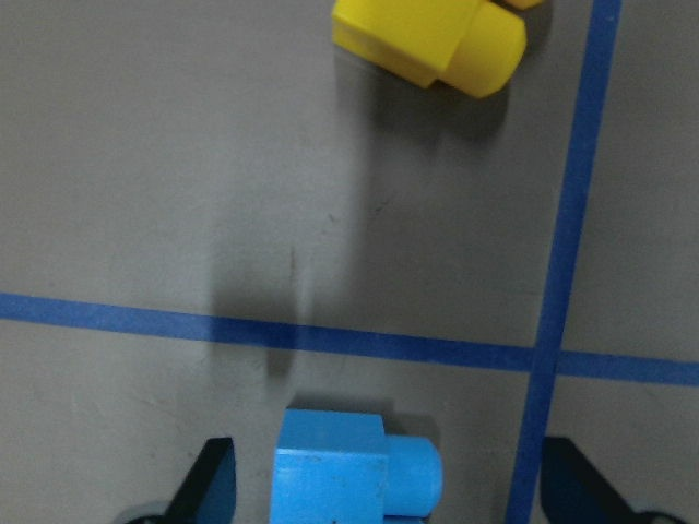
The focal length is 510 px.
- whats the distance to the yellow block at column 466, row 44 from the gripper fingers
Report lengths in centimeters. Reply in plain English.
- My estimate: 12.5 cm.
